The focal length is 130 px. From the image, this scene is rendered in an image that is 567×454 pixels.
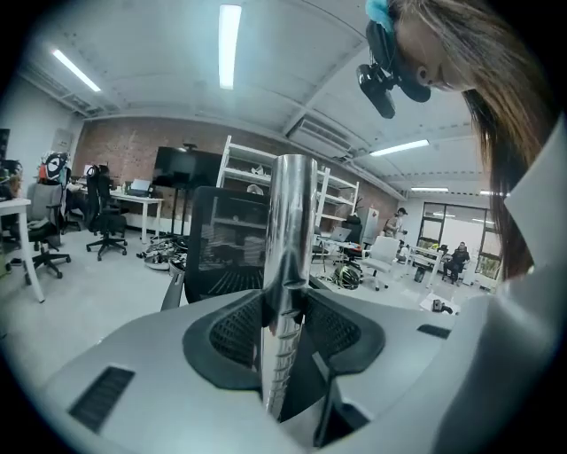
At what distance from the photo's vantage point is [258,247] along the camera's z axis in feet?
1.922

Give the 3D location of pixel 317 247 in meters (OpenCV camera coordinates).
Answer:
(0.692, 0.452, 2.561)

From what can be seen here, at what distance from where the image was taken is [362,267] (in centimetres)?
294.5

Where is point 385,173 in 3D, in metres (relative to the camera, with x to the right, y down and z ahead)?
(3.739, -1.859, 3.985)

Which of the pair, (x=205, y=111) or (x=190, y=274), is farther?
(x=205, y=111)

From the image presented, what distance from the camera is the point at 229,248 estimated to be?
1.691 ft

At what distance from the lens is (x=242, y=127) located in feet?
8.514

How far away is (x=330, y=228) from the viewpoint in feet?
12.354

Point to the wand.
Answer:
(288, 257)

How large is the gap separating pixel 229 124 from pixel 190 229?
3.190m

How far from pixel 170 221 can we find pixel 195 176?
3.771 ft

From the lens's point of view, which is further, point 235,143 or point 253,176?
point 235,143

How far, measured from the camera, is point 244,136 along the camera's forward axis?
272.7cm

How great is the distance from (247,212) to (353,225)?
9.974 feet

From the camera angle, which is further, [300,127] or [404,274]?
[404,274]

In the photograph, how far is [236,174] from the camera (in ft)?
7.352

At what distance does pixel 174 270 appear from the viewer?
128.0 cm

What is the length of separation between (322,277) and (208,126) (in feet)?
12.771
